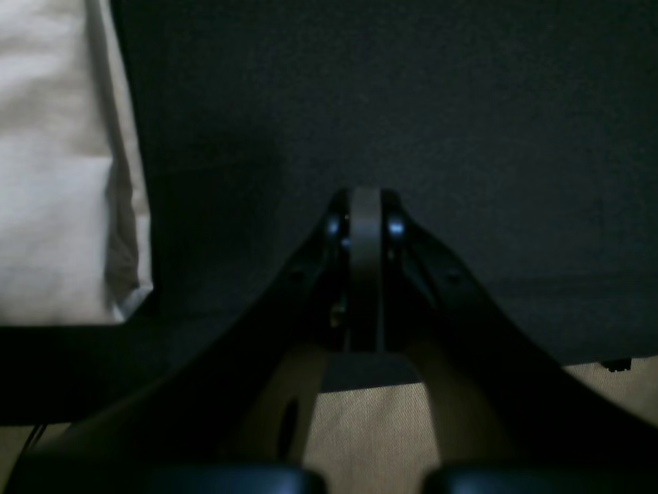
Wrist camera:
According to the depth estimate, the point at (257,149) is 18.4 cm from the camera.
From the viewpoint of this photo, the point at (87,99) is 17.7 cm away.
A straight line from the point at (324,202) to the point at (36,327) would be 15.2 cm long.
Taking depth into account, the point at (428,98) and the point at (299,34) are 6.7 cm apart.
